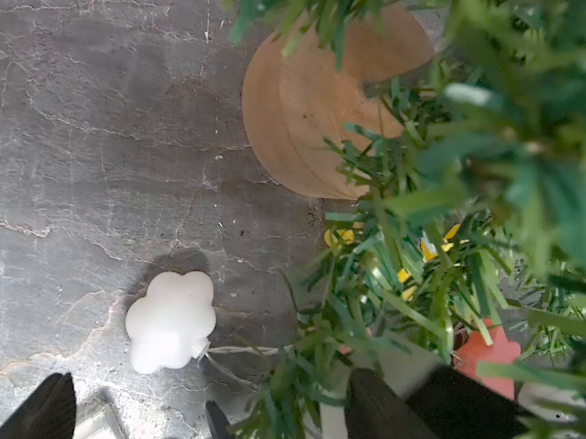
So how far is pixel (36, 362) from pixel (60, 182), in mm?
86 millimetres
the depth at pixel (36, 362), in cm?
19.3 centimetres
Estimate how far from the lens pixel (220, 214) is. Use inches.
9.4 inches
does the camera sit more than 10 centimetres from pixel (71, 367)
yes
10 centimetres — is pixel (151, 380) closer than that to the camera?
no
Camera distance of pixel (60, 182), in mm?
193 millimetres
